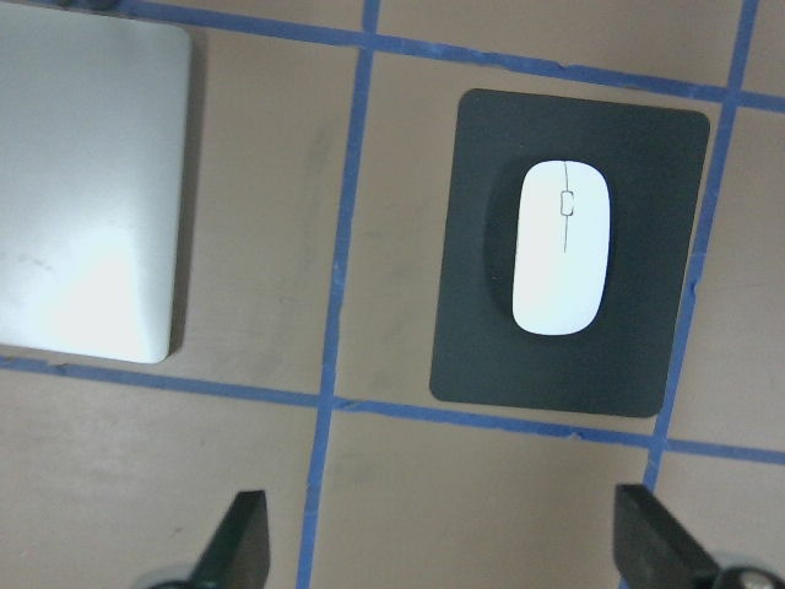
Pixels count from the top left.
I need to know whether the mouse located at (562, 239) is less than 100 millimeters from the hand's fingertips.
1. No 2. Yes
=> 1
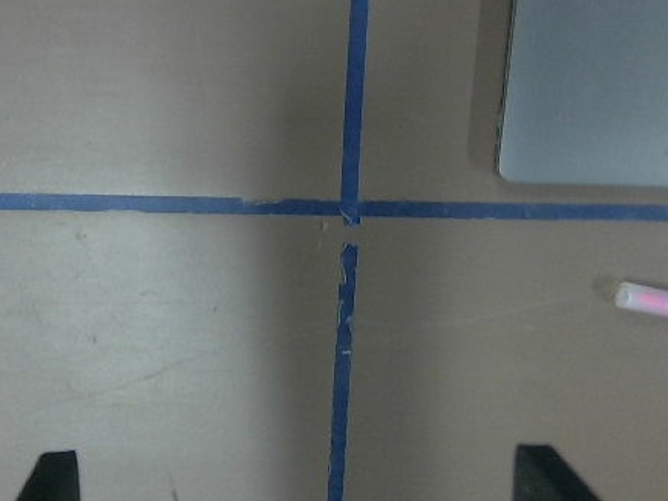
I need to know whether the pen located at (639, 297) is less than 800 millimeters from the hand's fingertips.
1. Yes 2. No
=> 1
